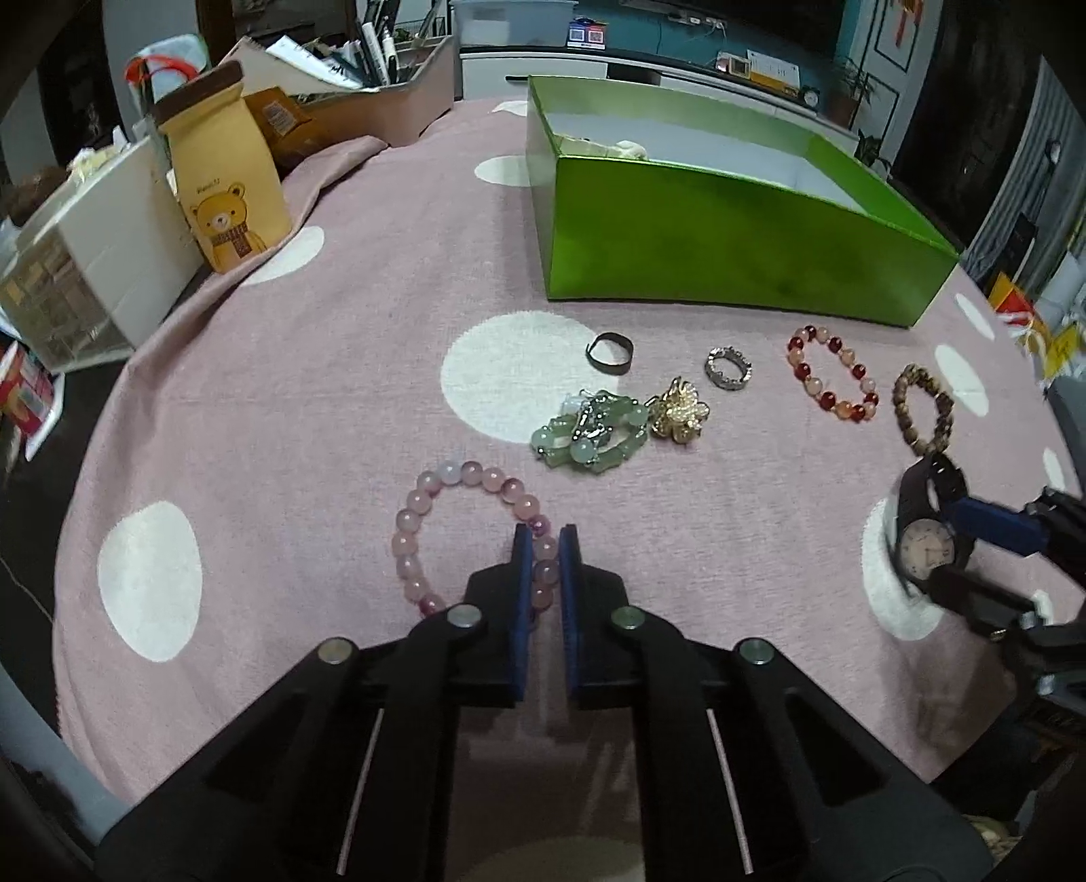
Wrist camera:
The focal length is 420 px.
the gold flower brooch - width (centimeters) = 2.3
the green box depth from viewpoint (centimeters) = 15.7
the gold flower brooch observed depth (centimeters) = 14.7
